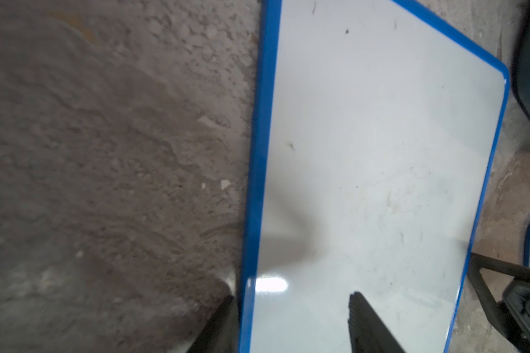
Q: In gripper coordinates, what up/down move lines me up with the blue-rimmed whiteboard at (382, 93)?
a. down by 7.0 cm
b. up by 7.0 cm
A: b. up by 7.0 cm
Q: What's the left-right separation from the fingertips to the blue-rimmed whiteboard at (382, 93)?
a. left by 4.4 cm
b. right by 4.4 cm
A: b. right by 4.4 cm
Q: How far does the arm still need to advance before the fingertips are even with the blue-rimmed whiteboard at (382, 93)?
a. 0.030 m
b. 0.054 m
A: b. 0.054 m
